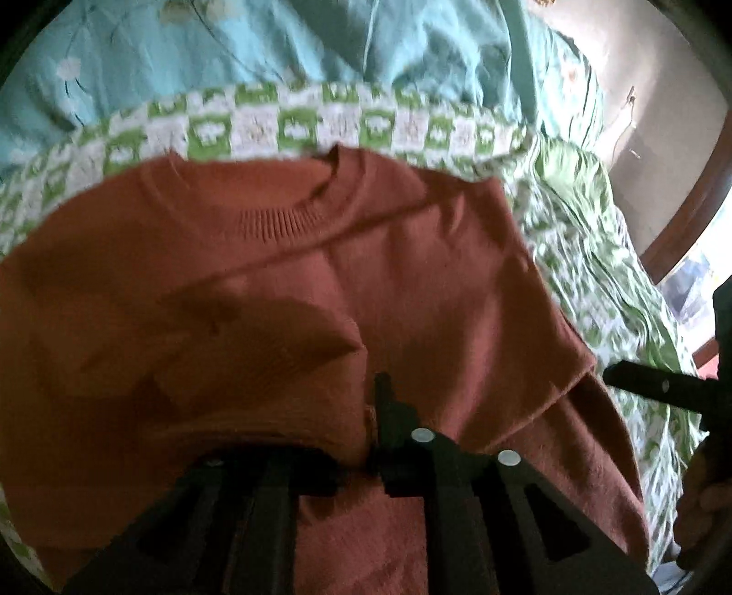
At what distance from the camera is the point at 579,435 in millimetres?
133

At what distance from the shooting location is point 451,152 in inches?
10.37

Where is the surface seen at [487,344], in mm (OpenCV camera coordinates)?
(81, 24, 165)

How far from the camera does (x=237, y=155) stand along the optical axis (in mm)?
185

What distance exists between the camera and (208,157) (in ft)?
0.571

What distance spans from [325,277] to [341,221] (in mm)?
45

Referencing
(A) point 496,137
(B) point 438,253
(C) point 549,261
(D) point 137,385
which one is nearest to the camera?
(D) point 137,385

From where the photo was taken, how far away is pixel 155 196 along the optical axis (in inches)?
5.31

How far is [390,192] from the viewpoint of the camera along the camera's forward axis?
202 millimetres

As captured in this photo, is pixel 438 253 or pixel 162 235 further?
pixel 438 253

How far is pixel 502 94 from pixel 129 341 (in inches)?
18.58

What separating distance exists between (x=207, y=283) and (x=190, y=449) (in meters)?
0.091

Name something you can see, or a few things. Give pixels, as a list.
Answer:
- folded sleeve [220,348]

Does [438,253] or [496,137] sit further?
[496,137]

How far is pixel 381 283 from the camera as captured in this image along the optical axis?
0.176 meters

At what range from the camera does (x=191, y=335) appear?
12.5 centimetres

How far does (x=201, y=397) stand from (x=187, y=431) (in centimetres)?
2.4

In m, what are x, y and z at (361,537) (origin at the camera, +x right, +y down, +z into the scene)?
(0.001, 0.110, 0.102)
